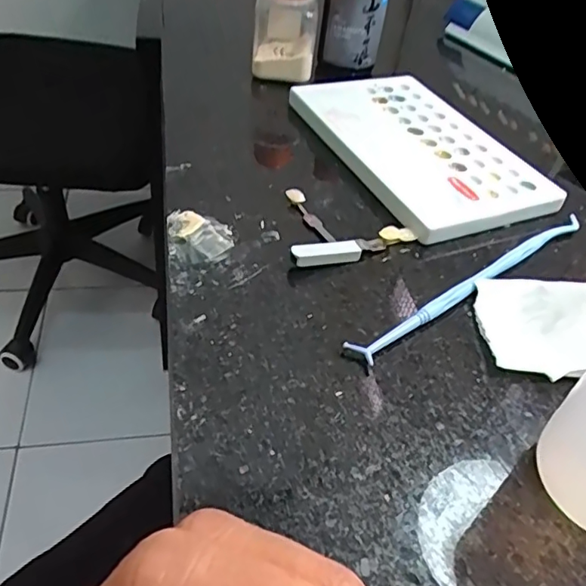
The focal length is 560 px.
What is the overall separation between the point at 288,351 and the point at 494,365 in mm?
81

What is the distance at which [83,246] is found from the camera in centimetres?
124.2

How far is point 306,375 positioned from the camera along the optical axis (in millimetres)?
210

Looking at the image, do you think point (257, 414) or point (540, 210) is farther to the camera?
point (540, 210)

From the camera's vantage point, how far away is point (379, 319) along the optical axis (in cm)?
23.9

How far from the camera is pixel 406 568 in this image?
0.539 ft

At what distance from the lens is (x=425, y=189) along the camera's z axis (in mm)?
293

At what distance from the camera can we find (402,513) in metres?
0.177

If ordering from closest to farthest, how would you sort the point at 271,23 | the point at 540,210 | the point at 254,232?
1. the point at 254,232
2. the point at 540,210
3. the point at 271,23

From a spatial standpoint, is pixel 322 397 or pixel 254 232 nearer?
pixel 322 397

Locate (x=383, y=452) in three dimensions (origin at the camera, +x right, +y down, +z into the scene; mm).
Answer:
(31, 54, 191)

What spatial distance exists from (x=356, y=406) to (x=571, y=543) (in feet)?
0.259

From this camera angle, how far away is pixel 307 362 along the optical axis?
214mm

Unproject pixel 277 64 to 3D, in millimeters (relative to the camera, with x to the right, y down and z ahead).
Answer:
(-11, -155, 382)

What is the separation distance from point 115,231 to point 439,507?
4.083 ft

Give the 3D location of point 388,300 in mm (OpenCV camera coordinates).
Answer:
(42, 3, 248)

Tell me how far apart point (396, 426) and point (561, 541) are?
0.061 m

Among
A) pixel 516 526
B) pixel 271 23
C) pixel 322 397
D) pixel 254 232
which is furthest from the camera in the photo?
pixel 271 23

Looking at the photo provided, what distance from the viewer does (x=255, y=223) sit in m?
0.270

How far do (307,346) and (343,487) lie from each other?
5.9cm

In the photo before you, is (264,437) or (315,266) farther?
(315,266)

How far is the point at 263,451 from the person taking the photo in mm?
186

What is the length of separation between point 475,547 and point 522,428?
5.2cm
